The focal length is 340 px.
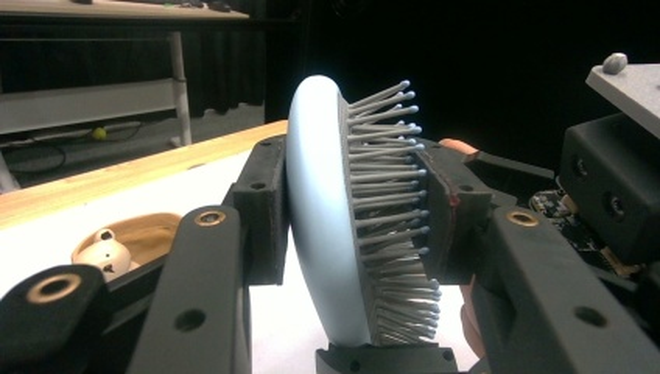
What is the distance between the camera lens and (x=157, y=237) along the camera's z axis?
0.841ft

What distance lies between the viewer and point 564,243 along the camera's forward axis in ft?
0.224

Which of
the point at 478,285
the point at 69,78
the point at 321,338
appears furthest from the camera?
the point at 69,78

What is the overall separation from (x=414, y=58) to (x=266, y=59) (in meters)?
0.639

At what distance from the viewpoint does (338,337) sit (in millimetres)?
93

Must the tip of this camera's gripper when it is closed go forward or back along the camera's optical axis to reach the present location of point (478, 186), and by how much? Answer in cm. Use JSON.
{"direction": "back", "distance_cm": 2.3}

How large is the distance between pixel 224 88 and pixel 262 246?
238.4 centimetres

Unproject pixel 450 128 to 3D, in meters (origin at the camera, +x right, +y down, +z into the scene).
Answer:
(0.431, -0.212, 1.213)

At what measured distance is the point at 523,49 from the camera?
0.977 metres

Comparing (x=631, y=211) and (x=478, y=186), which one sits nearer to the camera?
(x=478, y=186)

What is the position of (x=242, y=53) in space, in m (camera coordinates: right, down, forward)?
(-0.591, -0.892, 2.246)

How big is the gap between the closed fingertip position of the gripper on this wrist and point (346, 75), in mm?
1460

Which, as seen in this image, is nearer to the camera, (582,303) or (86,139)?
(582,303)

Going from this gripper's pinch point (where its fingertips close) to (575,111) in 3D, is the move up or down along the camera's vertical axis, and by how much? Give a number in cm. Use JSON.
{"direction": "up", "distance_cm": 20.7}

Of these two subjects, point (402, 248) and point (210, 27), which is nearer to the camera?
point (402, 248)

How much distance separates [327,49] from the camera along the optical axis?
59.75 inches

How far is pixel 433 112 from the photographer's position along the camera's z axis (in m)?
1.243

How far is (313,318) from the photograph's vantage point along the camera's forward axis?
0.286 m

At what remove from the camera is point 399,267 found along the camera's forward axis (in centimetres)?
9.9

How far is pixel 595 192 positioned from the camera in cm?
12.6

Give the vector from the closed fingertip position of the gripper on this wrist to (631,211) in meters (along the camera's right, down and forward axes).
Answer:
(0.095, 0.012, 0.004)

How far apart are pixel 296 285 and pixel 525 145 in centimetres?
100.0

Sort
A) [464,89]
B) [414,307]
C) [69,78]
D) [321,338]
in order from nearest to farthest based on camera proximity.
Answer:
[414,307] → [321,338] → [464,89] → [69,78]

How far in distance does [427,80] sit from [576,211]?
1.185m

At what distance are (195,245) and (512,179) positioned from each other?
13.9cm

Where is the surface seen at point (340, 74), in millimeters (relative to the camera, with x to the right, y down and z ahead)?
(42, -507, 1509)

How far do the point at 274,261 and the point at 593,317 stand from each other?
65 millimetres
